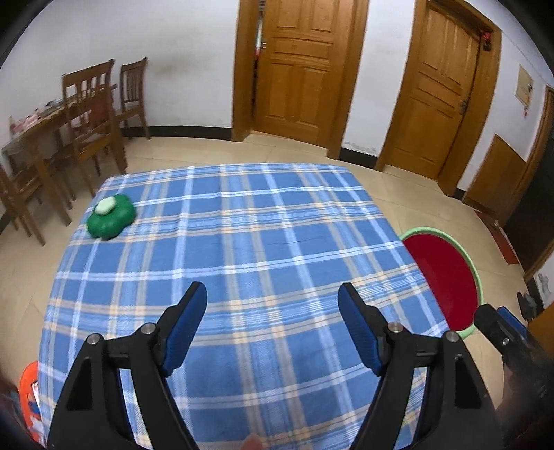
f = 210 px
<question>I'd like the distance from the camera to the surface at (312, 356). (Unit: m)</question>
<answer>About 0.185 m</answer>
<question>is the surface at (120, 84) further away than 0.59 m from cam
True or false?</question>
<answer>True</answer>
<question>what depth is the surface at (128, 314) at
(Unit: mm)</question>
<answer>About 189 mm</answer>
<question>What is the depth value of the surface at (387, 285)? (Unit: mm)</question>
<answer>About 249 mm</answer>
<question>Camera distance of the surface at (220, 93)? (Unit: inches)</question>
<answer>About 61.3 in</answer>
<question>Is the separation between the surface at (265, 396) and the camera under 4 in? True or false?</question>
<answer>False</answer>
